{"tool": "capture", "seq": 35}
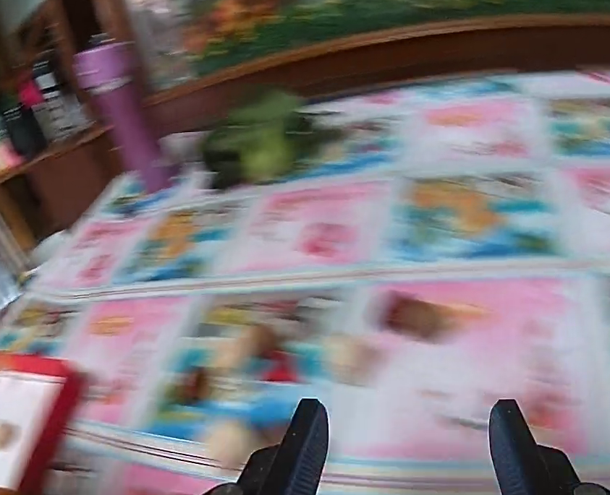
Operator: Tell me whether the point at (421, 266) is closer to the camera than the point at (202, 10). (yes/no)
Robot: yes
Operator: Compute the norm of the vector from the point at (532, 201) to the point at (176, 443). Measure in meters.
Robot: 0.311 m
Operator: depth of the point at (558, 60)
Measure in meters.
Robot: 1.020 m
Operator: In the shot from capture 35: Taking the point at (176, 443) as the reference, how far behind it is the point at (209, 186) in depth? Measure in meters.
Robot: 0.258 m
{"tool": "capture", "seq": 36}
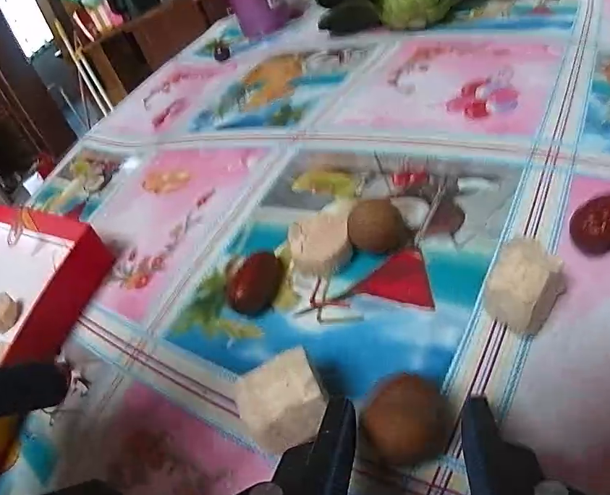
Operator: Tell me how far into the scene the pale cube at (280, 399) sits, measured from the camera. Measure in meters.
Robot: 0.120 m
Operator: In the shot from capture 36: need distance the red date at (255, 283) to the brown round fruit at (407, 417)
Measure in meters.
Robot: 0.087 m
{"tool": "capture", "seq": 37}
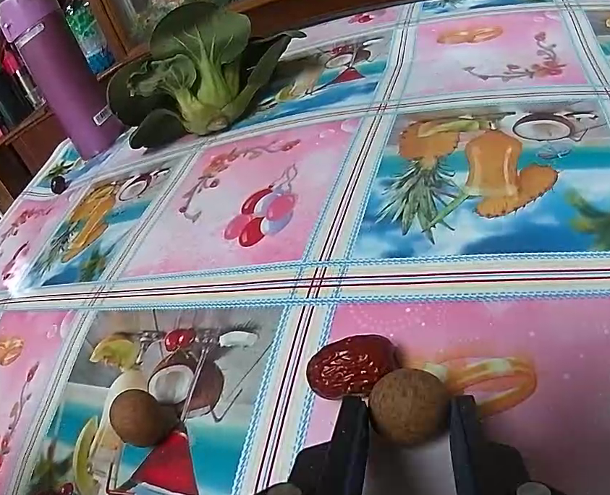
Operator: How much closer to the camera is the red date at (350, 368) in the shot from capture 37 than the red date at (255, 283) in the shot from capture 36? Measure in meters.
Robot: 0.046 m
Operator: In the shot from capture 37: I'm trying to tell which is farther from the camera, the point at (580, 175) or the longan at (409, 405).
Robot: the point at (580, 175)
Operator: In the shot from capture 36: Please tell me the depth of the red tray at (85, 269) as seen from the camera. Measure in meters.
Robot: 0.234 m
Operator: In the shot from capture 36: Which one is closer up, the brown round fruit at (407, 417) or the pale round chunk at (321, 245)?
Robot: the brown round fruit
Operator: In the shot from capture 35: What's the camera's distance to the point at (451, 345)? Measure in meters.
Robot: 0.238 m
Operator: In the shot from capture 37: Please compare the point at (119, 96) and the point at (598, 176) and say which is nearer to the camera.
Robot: the point at (598, 176)
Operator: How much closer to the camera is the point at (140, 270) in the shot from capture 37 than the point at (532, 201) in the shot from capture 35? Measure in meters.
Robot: 0.076 m
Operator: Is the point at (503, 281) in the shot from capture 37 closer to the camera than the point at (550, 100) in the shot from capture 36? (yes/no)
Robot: yes
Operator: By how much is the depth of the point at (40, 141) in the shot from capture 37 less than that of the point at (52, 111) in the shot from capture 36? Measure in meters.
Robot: 1.783 m
